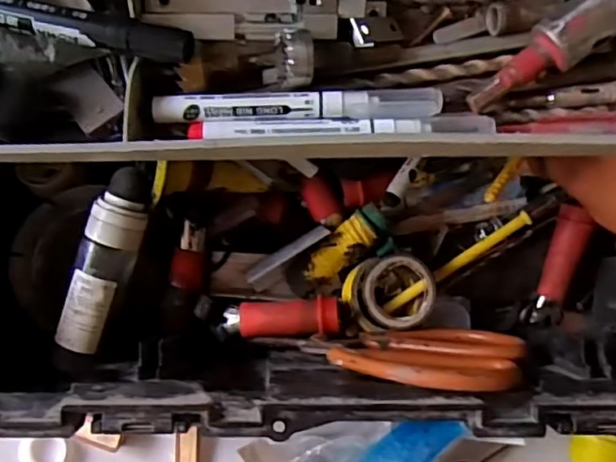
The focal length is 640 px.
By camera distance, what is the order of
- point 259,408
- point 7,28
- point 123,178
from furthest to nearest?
point 123,178 > point 259,408 > point 7,28

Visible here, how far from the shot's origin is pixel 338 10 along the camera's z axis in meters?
0.294

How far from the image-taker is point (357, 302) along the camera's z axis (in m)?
0.432

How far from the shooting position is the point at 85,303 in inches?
15.10

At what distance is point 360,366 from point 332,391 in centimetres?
2.7

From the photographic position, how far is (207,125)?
0.915ft

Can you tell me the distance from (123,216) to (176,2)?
0.139 meters

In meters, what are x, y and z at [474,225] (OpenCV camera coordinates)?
(0.118, -0.003, 0.464)

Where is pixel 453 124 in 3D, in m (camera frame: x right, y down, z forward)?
(0.063, -0.046, 0.285)

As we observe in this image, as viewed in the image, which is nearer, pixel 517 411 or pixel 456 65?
pixel 456 65

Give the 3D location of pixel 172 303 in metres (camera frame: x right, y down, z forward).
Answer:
(-0.091, 0.049, 0.421)

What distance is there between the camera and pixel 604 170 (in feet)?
1.201

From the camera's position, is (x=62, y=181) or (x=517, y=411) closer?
(x=517, y=411)

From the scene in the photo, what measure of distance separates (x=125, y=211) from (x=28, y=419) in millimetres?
130

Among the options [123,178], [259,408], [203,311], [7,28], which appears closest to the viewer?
[7,28]

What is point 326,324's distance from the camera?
0.419 meters

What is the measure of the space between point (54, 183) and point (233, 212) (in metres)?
0.119

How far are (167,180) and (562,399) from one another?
253mm

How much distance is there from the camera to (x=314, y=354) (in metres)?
0.413

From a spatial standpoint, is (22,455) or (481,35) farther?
(22,455)

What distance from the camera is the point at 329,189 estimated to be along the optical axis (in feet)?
1.482

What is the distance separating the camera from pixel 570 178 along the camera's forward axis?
0.390m

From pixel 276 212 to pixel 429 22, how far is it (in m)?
0.188
